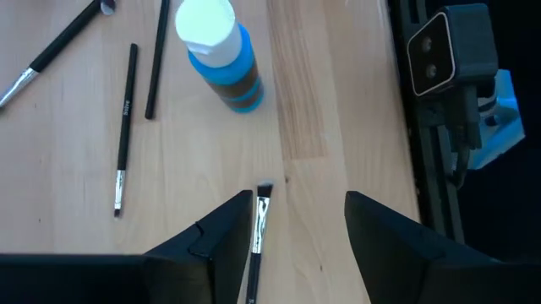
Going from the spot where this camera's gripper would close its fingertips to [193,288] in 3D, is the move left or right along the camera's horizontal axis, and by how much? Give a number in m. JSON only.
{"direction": "left", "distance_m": 0.025}

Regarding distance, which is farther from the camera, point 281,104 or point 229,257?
point 281,104

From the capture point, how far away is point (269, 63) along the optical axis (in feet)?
0.72

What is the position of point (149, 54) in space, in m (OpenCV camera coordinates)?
(-0.103, -0.083, 0.225)

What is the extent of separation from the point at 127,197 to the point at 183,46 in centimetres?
13.0

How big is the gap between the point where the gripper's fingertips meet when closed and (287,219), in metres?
0.10

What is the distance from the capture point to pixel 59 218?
0.707ft

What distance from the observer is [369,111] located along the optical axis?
21.1 cm

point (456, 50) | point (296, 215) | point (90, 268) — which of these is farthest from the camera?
point (296, 215)

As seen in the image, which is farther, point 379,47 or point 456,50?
point 379,47

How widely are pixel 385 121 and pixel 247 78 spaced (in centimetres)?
11.6

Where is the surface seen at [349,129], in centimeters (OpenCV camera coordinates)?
(5.9, -1.9, 21.0)

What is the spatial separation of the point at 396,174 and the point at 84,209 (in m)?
0.24

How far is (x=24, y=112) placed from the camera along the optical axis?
0.23m

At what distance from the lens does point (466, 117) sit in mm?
166

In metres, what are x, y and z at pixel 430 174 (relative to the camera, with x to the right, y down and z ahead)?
(0.116, 0.014, 0.200)

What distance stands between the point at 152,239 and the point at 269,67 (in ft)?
0.53

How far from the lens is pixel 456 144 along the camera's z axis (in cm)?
17.8

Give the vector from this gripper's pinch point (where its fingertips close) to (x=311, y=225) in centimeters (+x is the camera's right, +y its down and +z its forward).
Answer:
(1.9, 3.3, 9.5)

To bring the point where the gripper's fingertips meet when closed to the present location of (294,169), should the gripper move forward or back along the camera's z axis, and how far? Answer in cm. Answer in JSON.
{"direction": "forward", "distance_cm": 10.0}

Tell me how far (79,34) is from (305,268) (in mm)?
267

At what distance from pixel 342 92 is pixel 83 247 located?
0.24m

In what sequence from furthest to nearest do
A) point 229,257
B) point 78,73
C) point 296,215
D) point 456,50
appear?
1. point 78,73
2. point 296,215
3. point 456,50
4. point 229,257

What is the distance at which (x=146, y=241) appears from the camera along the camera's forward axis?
0.21 meters

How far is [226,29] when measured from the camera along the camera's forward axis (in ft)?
0.39

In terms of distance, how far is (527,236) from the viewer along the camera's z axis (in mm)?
198

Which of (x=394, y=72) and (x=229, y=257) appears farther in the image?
(x=394, y=72)
